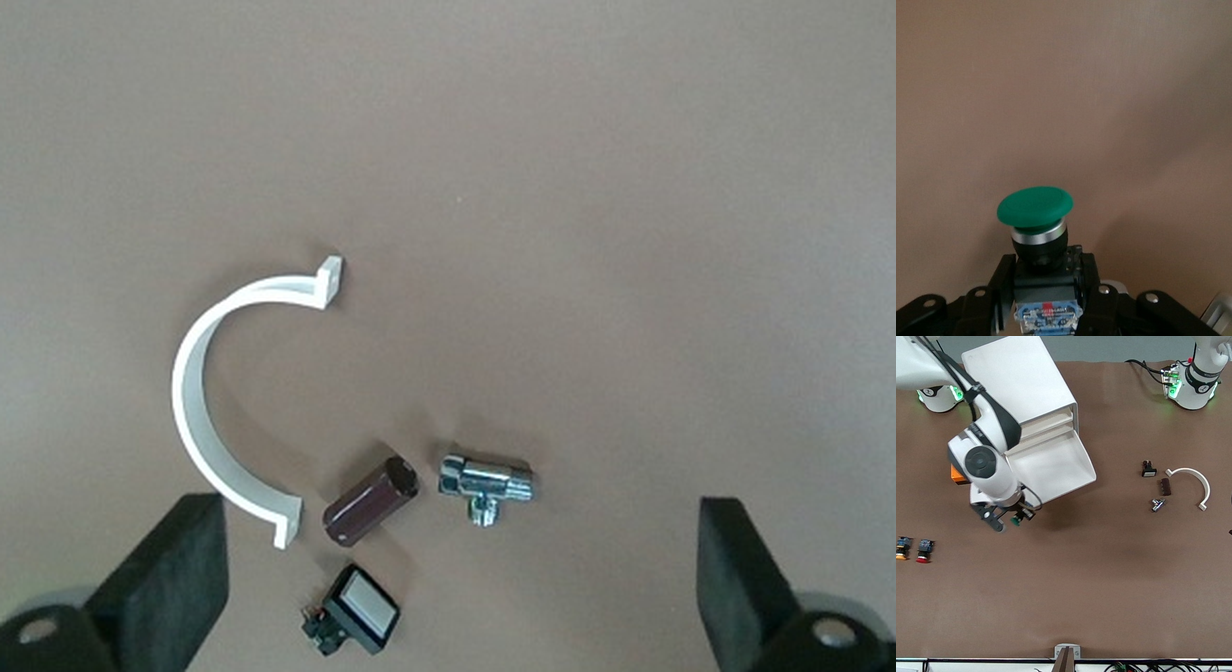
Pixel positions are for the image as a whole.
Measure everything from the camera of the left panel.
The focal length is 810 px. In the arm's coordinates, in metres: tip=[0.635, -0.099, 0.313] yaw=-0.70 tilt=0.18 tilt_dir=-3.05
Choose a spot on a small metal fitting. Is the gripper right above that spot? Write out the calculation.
Small metal fitting: pixel (488, 486)
Going straight down, the gripper lands at: (561, 228)
Offset right in the image ≈ -0.046 m
Offset up in the image ≈ -0.160 m
Image right, in the arm's axes = (cos(yaw), sin(yaw)) = (cos(-0.70), sin(-0.70)) = (0.765, -0.644)
Image up, in the arm's axes = (-sin(yaw), cos(yaw)) = (0.644, 0.765)
Move = offset right · image right + offset up · image up = -0.046 · (0.765, -0.644) + (-0.160) · (0.644, 0.765) = (-0.138, -0.093) m
New position = tip + move = (0.635, -0.099) + (-0.138, -0.093) = (0.497, -0.192) m
Distance to move = √((-0.138)² + (-0.093)²) = 0.166 m
Lined up (within 0.02 m)? 0.166 ≥ 0.02, so no
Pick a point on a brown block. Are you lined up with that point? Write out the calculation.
Brown block: pixel (371, 498)
Going straight down, the gripper lands at: (561, 228)
Offset right in the image ≈ -0.120 m
Offset up in the image ≈ -0.171 m
Image right, in the arm's axes = (cos(yaw), sin(yaw)) = (cos(-0.70), sin(-0.70)) = (0.765, -0.644)
Image up, in the arm's axes = (-sin(yaw), cos(yaw)) = (0.644, 0.765)
Move = offset right · image right + offset up · image up = -0.120 · (0.765, -0.644) + (-0.171) · (0.644, 0.765) = (-0.202, -0.054) m
New position = tip + move = (0.635, -0.099) + (-0.202, -0.054) = (0.433, -0.153) m
Distance to move = √((-0.202)² + (-0.054)²) = 0.209 m
Lined up (within 0.02 m)? 0.209 ≥ 0.02, so no
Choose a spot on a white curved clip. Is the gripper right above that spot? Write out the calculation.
White curved clip: pixel (190, 394)
Going straight down, the gripper lands at: (561, 228)
Offset right in the image ≈ -0.239 m
Offset up in the image ≈ -0.110 m
Image right, in the arm's axes = (cos(yaw), sin(yaw)) = (cos(-0.70), sin(-0.70)) = (0.765, -0.644)
Image up, in the arm's axes = (-sin(yaw), cos(yaw)) = (0.644, 0.765)
Move = offset right · image right + offset up · image up = -0.239 · (0.765, -0.644) + (-0.110) · (0.644, 0.765) = (-0.254, 0.070) m
New position = tip + move = (0.635, -0.099) + (-0.254, 0.070) = (0.381, -0.029) m
Distance to move = √((-0.254)² + 0.070²) = 0.263 m
Lined up (within 0.02 m)? 0.263 ≥ 0.02, so no
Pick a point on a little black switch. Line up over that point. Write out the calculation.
Little black switch: pixel (354, 614)
Going straight down, the gripper lands at: (561, 228)
Offset right in the image ≈ -0.134 m
Offset up in the image ≈ -0.254 m
Image right, in the arm's axes = (cos(yaw), sin(yaw)) = (cos(-0.70), sin(-0.70)) = (0.765, -0.644)
Image up, in the arm's axes = (-sin(yaw), cos(yaw)) = (0.644, 0.765)
Move = offset right · image right + offset up · image up = -0.134 · (0.765, -0.644) + (-0.254) · (0.644, 0.765) = (-0.266, -0.108) m
New position = tip + move = (0.635, -0.099) + (-0.266, -0.108) = (0.369, -0.207) m
Distance to move = √((-0.266)² + (-0.108)²) = 0.287 m
Lined up to begin with (within 0.02 m)? 0.287 ≥ 0.02, so no
